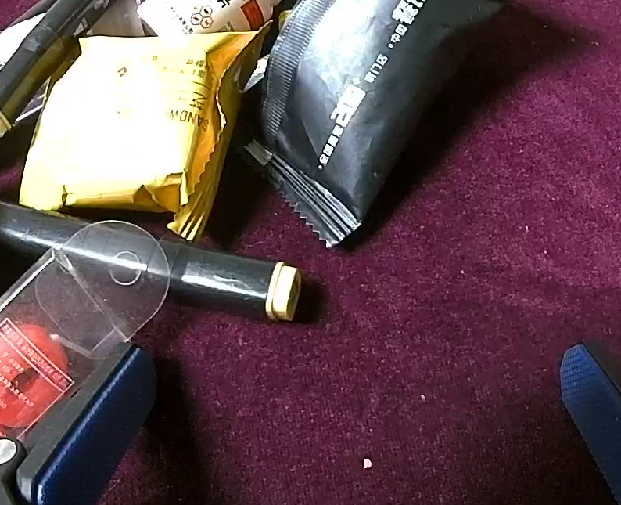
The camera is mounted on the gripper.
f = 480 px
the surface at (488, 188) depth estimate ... 132mm
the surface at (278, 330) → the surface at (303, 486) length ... 39mm
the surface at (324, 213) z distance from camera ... 128mm
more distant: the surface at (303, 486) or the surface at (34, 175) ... the surface at (34, 175)
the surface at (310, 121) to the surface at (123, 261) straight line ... 61mm
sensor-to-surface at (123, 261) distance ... 115mm
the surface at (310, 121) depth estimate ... 126mm
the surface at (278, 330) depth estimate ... 120mm
